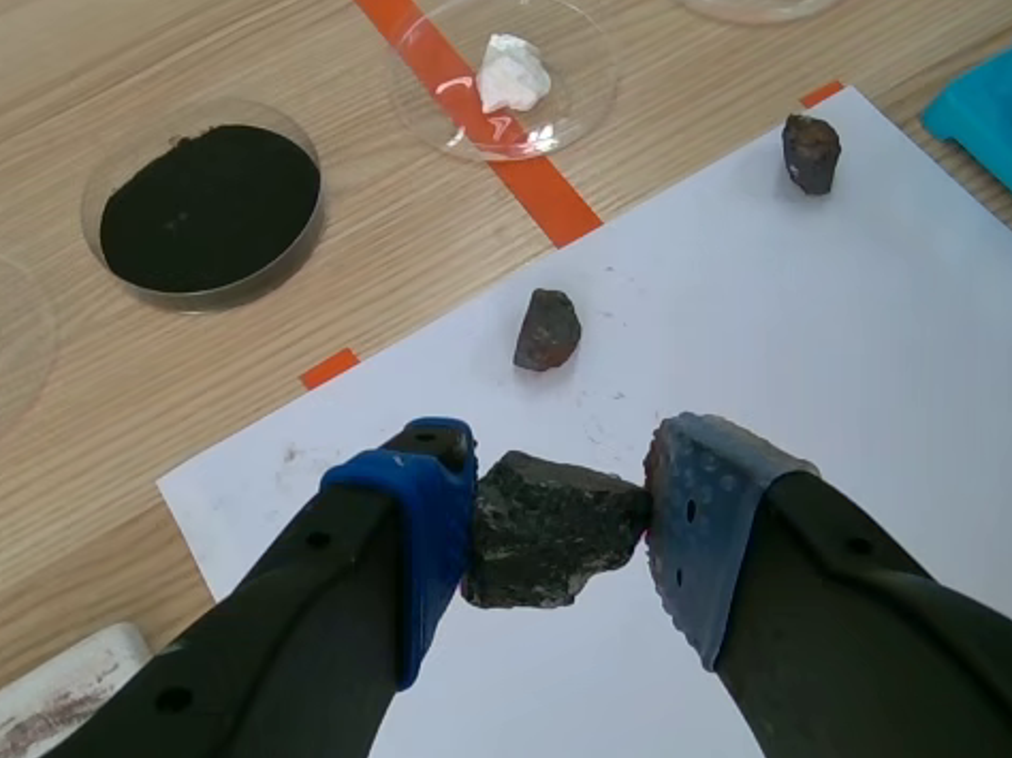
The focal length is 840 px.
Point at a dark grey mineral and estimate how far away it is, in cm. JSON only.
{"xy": [554, 522], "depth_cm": 14.0}
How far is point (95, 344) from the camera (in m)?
0.30
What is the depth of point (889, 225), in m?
0.30
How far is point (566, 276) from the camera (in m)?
0.30
